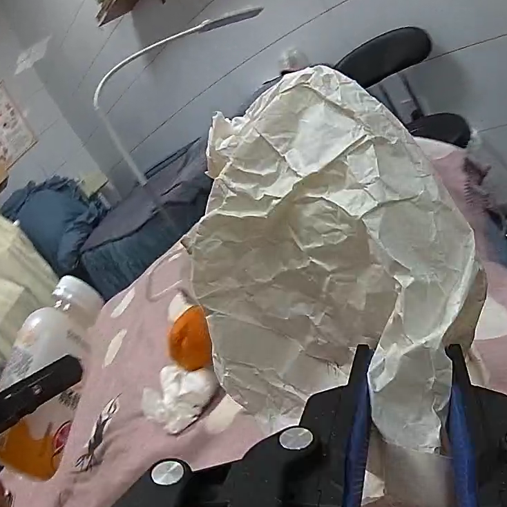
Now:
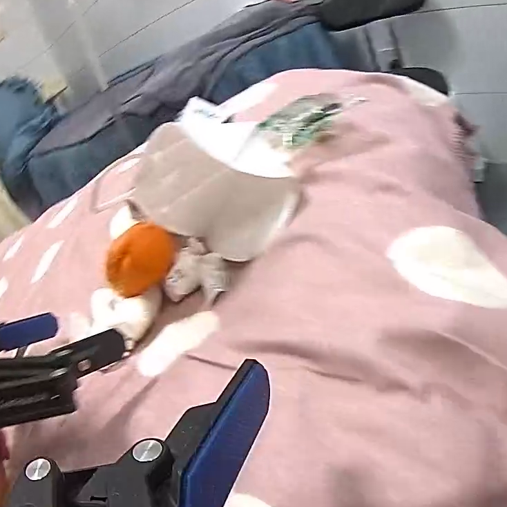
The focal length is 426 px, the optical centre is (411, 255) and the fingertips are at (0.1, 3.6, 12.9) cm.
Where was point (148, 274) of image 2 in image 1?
[205, 349]
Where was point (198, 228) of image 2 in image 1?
[245, 305]
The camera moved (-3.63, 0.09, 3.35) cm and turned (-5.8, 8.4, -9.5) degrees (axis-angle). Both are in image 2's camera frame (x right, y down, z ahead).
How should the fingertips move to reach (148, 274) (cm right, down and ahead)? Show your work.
Match in image 1: (205, 349)
Lens distortion: too large to triangulate
Depth by eye ≈ 26.7 cm
Right of the camera ≈ -19.1 cm
Down from the camera ≈ 1.4 cm
From the fingertips = (right, down, depth) − fingertips = (-19.1, 1.4, 26.7) − (0.1, 3.6, 12.9) = (-19.2, -2.2, 13.8) cm
Between the fingers? no
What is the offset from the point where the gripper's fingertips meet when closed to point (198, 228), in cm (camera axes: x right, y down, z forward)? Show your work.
Match in image 1: (245, 305)
Lens distortion: too large to triangulate
Depth by eye ≈ 26.0 cm
Right of the camera ≈ -14.3 cm
Down from the camera ≈ -1.8 cm
From the fingertips = (right, down, depth) − fingertips = (-14.3, -1.8, 26.0) − (0.1, 3.6, 12.9) = (-14.4, -5.4, 13.1) cm
Between the fingers? no
